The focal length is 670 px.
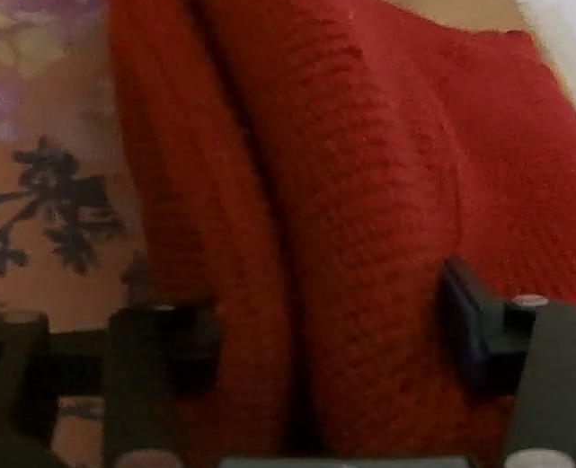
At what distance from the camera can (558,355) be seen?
0.283 feet

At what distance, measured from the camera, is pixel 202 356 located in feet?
0.343

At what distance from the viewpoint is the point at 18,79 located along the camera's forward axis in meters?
0.196

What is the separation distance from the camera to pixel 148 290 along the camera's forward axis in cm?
20.9

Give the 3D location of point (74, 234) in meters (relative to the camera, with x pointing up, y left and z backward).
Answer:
(-0.002, 0.065, -0.198)

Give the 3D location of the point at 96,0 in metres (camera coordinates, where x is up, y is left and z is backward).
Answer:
(0.080, 0.069, -0.222)

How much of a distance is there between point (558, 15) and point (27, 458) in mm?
592

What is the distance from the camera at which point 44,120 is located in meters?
0.201

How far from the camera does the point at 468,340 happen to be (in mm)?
108

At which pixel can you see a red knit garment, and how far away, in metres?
[334, 97], 0.129 metres

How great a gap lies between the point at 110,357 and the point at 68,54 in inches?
5.95

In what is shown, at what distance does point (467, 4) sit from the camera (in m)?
0.483

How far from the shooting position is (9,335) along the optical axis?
0.309 ft
